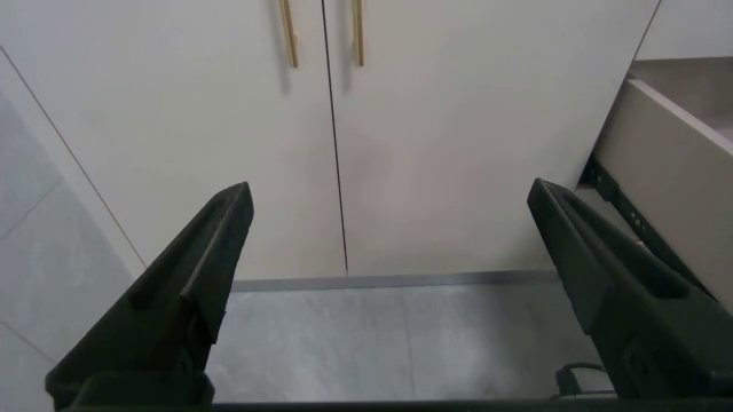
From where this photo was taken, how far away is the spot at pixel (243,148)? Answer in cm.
57.0 centimeters

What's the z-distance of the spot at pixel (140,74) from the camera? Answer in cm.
48.5 centimeters

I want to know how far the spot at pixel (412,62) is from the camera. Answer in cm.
49.3 centimeters

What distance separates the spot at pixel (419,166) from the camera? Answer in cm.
61.1 centimeters

